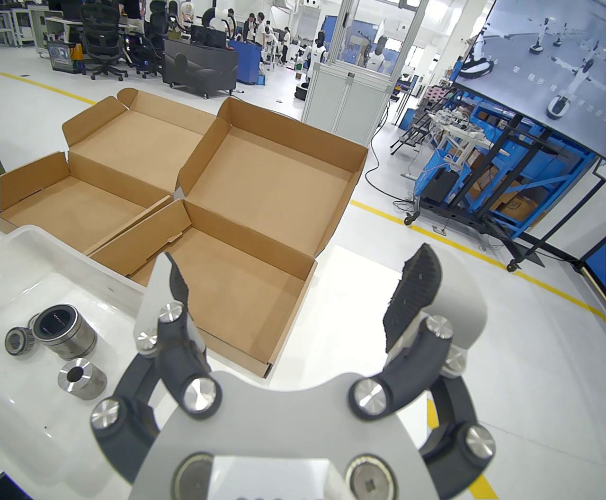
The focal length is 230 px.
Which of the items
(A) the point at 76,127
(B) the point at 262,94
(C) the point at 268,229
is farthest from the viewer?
(B) the point at 262,94

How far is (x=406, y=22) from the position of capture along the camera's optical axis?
83.91 inches

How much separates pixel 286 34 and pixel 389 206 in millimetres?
5297

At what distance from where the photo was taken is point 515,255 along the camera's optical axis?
1.738m

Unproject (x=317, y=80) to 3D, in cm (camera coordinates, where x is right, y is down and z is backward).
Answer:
(21.5, -171.8, -235.4)

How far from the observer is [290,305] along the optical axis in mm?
425

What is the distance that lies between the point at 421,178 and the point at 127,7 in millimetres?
4271

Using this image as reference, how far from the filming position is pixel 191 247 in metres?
0.466

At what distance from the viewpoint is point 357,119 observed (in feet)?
8.251

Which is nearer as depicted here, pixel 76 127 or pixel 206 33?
pixel 76 127

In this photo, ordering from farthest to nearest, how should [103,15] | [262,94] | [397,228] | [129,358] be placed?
1. [262,94]
2. [103,15]
3. [397,228]
4. [129,358]

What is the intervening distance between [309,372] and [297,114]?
3612mm

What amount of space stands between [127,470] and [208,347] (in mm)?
322

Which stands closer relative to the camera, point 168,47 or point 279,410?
point 279,410

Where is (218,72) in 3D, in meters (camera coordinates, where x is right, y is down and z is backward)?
(-1.004, -2.164, -2.809)

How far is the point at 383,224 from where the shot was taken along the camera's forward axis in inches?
69.65

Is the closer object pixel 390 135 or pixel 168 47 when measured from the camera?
pixel 168 47

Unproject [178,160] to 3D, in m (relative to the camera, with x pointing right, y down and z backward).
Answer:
(-0.281, -0.192, -0.528)

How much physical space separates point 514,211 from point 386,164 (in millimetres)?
1376

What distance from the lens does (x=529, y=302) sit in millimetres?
1478

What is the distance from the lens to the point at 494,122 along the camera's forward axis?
107.82 inches

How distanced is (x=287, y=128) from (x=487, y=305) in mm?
1666

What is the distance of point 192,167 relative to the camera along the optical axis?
1.500ft
